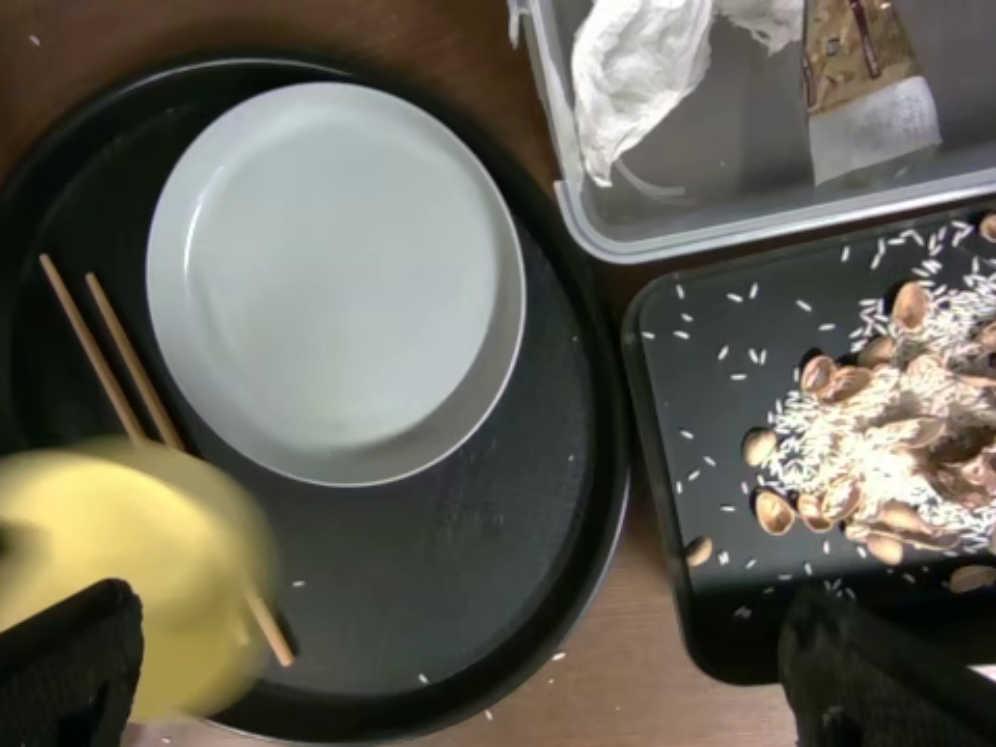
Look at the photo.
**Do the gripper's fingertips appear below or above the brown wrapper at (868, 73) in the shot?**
below

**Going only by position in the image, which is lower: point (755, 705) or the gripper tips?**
point (755, 705)

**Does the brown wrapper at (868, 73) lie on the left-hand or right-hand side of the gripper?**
right

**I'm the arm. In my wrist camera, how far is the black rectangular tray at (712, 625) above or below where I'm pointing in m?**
0.179 m down

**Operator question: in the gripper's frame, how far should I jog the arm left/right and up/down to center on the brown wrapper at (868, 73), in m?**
0.127 m right; 0.069 m up

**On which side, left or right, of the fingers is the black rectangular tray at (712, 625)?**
right

